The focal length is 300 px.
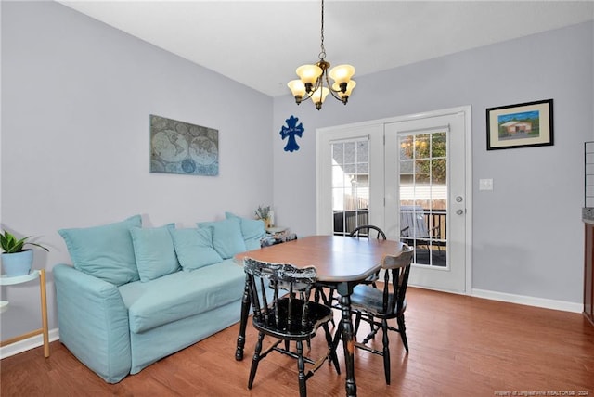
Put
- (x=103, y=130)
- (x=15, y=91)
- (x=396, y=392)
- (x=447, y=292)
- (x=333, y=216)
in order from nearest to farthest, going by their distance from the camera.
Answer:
(x=396, y=392)
(x=15, y=91)
(x=103, y=130)
(x=447, y=292)
(x=333, y=216)

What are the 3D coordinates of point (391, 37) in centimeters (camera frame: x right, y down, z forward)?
(92, -158, 294)

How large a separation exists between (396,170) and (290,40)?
1.92 meters

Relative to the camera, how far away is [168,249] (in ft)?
8.66

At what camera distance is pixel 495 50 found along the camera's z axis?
3.11 m

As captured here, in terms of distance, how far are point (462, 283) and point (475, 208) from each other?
0.85 metres

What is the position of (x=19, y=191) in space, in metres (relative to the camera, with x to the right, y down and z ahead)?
(-2.02, -0.05, 2.19)

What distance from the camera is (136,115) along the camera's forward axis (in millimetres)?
2900

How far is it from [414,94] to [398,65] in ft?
1.32

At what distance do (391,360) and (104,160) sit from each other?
284 centimetres

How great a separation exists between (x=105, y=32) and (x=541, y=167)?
168 inches

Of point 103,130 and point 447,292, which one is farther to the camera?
point 447,292

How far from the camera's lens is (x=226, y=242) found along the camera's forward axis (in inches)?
127

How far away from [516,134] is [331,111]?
215cm

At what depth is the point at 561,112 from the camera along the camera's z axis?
112 inches

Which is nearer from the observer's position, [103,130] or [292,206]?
[103,130]

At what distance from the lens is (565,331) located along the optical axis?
243 cm

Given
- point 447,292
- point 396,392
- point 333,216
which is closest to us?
point 396,392

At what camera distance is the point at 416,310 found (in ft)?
9.53

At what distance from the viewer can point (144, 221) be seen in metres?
2.98

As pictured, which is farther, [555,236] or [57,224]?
[555,236]

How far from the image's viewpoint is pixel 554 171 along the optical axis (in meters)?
2.88

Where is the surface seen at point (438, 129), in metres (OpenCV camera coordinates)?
(1.62, -0.79, 3.43)
